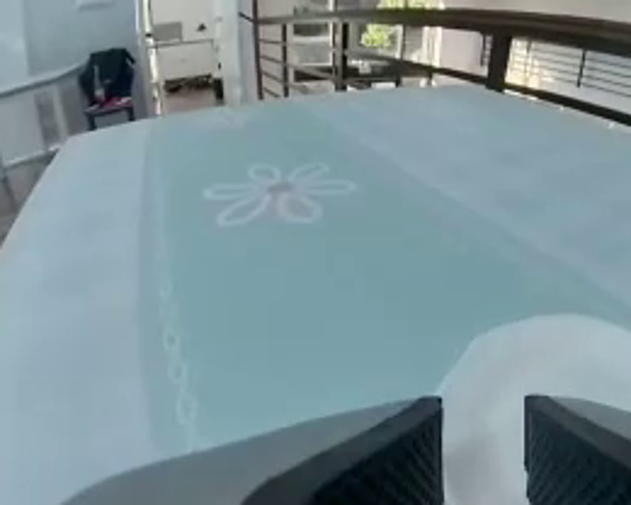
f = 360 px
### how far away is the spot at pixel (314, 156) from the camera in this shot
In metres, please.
0.485

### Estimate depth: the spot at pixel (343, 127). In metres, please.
0.590

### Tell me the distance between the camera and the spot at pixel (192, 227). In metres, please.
0.360

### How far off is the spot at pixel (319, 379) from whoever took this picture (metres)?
0.200

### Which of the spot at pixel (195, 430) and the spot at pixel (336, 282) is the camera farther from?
spot at pixel (336, 282)

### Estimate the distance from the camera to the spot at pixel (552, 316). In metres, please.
0.199

